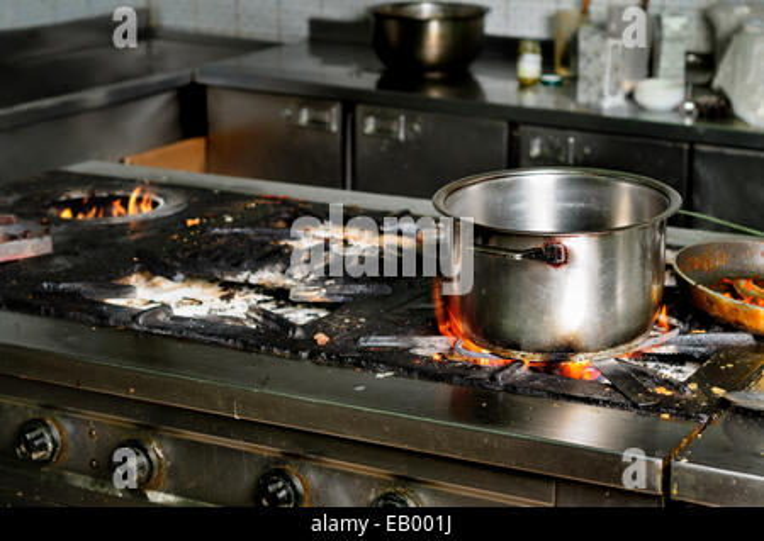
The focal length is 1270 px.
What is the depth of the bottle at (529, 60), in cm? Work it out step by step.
Endpoints: (529, 39), (529, 86)
Physical span ~ 16.2 cm
Span in the image = 86 - 39 = 47 px
Depth = focal length * physical span / span in the image = 1270 * 16.2 / 47 = 437.7 cm
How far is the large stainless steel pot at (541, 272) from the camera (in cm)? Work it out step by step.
Endpoints: (432, 205), (681, 205)
Physical span ~ 36.6 cm
Span in the image = 681 - 432 = 249 px
Depth = focal length * physical span / span in the image = 1270 * 36.6 / 249 = 186.7 cm
